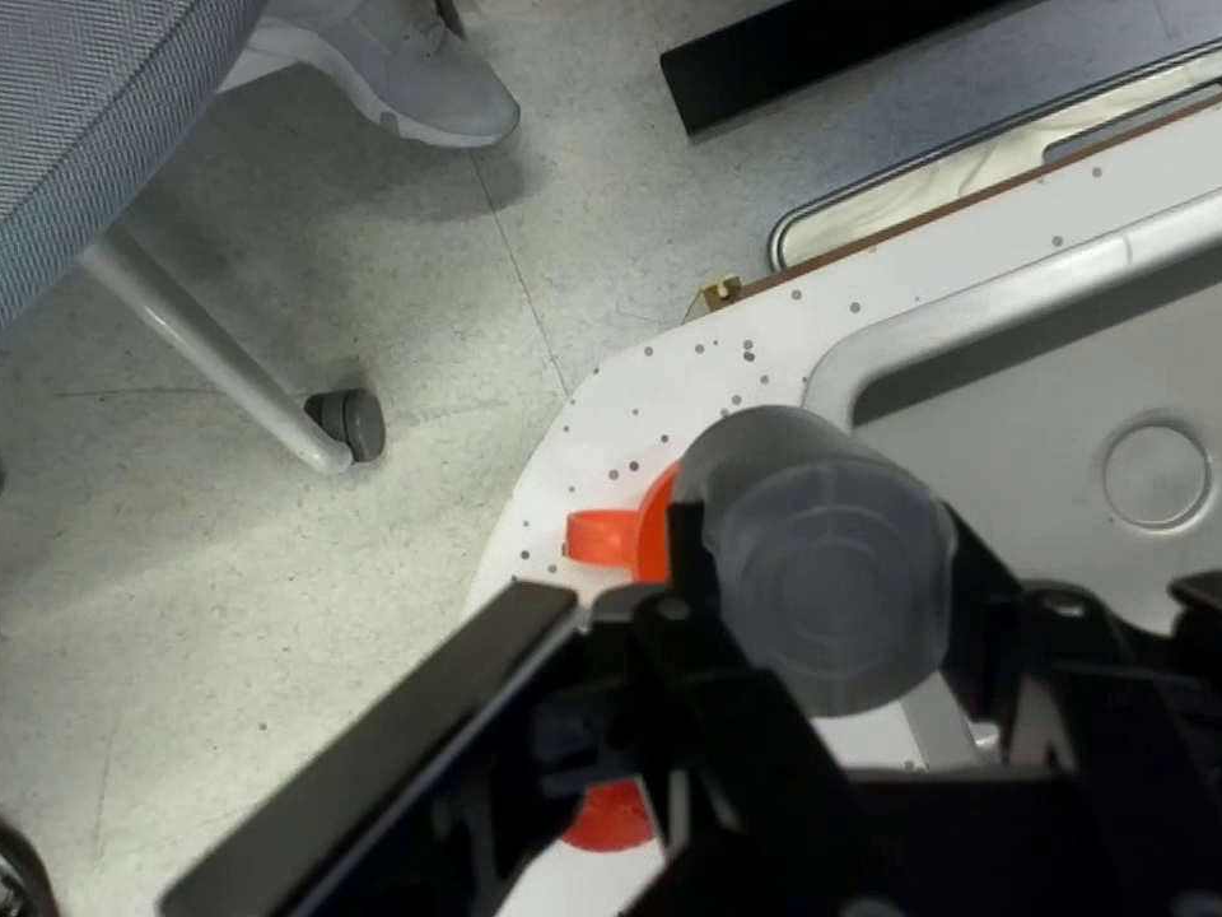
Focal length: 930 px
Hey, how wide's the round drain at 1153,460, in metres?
Just about 0.038m.
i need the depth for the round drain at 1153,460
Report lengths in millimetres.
The depth is 341mm.
